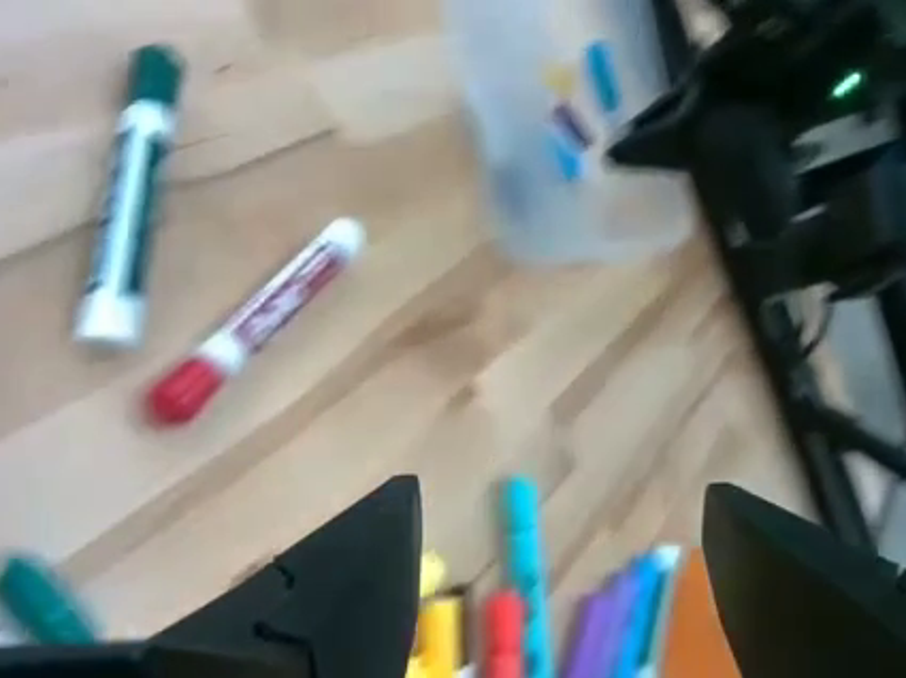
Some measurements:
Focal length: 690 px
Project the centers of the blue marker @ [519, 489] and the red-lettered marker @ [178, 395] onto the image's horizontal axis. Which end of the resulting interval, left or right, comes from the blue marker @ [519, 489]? right
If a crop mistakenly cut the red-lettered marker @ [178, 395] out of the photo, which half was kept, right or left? right
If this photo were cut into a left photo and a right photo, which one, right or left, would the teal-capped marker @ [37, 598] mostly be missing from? right
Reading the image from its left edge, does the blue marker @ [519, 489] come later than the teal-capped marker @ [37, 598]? yes
